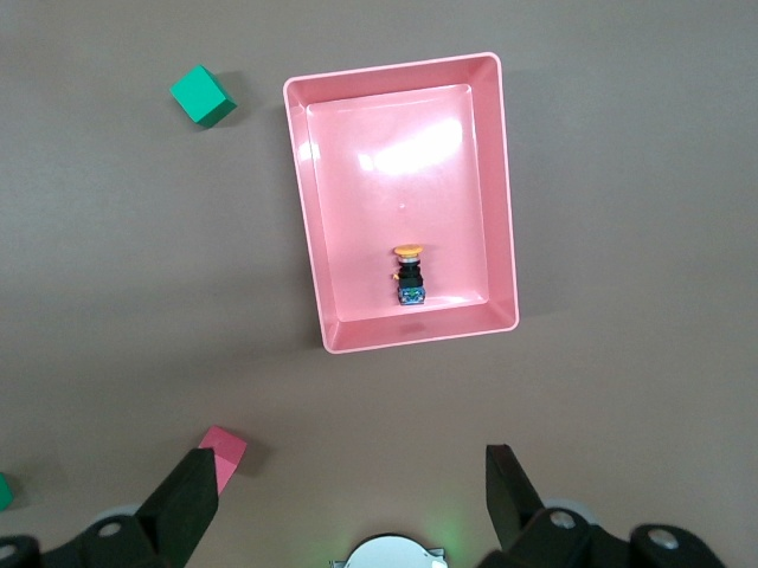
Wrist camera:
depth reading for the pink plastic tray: 60.4 cm.
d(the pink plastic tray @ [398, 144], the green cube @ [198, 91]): 25.2 cm.
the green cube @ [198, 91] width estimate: 5.1 cm.
